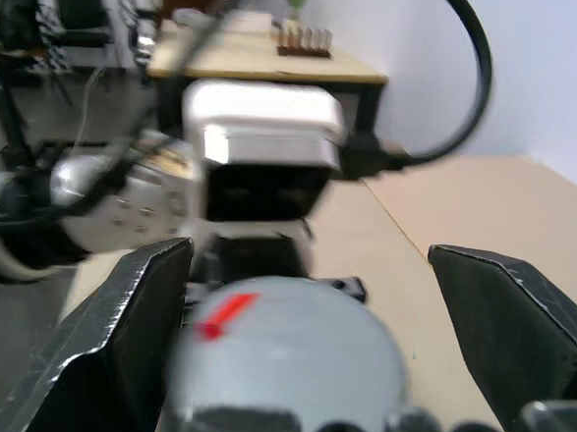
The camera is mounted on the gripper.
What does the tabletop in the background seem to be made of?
Wood or wood laminate
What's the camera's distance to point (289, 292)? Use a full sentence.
The depth at point (289, 292) is 0.094m.
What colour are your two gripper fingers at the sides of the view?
Your gripper fingers are black.
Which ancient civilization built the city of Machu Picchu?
The Inca
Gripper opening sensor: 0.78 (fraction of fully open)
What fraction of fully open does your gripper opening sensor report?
The sensor reports that your gripper is at 0.78 of fully open.
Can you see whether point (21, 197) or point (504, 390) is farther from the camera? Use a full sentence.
In terms of distance to the camera, between point (21, 197) and point (504, 390) the larger belongs to point (21, 197).
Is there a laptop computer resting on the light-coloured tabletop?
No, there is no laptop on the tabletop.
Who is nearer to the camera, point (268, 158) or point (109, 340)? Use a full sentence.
Of point (268, 158) and point (109, 340), nearest the camera position is point (109, 340).
